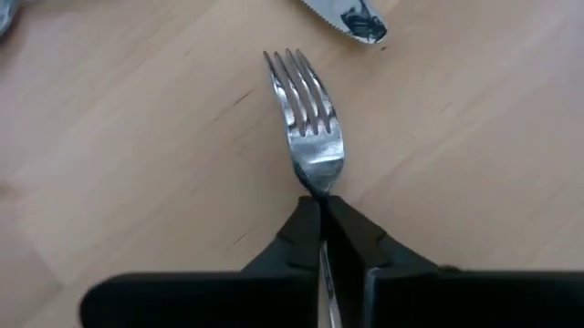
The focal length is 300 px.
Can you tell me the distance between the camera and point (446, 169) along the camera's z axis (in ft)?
0.35

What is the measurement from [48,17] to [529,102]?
18.1 centimetres

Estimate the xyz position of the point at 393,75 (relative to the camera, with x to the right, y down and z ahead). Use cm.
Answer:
(3.7, -3.2, 10.8)

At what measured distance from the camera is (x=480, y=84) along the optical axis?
0.11 m

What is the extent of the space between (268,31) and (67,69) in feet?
0.25

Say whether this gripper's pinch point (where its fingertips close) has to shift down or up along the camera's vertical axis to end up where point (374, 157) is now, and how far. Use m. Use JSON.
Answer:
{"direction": "up", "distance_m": 0.020}

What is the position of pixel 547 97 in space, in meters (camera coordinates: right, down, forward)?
(0.094, -0.024, 0.107)

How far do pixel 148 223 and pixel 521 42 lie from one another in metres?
0.15

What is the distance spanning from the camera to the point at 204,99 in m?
0.11

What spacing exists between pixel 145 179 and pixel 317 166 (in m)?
0.06

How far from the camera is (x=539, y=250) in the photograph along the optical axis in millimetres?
105

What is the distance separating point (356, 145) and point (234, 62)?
0.05 m

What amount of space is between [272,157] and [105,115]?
0.06 meters

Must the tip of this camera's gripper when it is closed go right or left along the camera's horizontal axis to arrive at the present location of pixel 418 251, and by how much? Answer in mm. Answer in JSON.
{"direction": "right", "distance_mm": 35}

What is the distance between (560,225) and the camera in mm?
105

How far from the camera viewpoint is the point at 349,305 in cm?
7.1

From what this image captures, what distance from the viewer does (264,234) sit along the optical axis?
0.11 metres

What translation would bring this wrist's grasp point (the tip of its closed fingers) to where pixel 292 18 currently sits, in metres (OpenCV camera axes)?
(-0.010, -0.072, 0.000)

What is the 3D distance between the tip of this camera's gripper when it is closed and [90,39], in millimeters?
107

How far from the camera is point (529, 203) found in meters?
0.11

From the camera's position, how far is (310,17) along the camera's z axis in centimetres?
10.9

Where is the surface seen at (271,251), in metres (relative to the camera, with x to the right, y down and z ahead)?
(-0.004, 0.020, 0.065)
